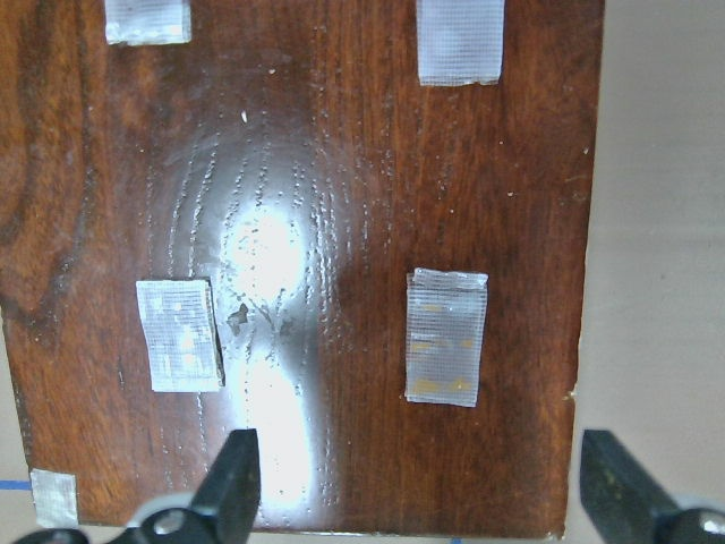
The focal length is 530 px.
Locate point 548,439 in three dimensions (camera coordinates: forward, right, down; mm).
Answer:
(234, 82, 74)

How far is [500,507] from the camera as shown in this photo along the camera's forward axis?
0.24 metres

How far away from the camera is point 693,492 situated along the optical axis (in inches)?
18.11

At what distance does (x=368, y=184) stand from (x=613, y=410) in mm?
346

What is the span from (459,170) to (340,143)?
49 millimetres

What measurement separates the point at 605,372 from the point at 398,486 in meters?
0.27

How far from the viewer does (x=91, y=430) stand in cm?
24.9

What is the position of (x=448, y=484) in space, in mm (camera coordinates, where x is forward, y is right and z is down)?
(243, 38, 97)

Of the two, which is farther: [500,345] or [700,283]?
[700,283]

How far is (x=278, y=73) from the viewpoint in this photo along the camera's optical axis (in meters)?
0.21

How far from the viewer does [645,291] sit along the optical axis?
0.42m

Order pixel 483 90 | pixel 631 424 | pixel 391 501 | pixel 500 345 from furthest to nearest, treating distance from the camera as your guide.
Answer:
1. pixel 631 424
2. pixel 391 501
3. pixel 500 345
4. pixel 483 90

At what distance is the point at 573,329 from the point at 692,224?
257mm

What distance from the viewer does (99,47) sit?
211 millimetres

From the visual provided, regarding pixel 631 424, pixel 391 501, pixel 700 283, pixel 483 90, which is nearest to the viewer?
pixel 483 90

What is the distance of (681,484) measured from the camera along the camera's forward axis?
0.46 m

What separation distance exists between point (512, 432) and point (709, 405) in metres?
0.31

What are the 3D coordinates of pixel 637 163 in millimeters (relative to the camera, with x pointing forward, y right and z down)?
(402, 208, -85)

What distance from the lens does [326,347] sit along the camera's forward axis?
232 millimetres

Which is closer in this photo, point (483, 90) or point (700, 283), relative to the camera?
point (483, 90)

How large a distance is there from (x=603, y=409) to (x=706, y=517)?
377 millimetres

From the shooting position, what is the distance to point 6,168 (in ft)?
0.74

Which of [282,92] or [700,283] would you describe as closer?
[282,92]
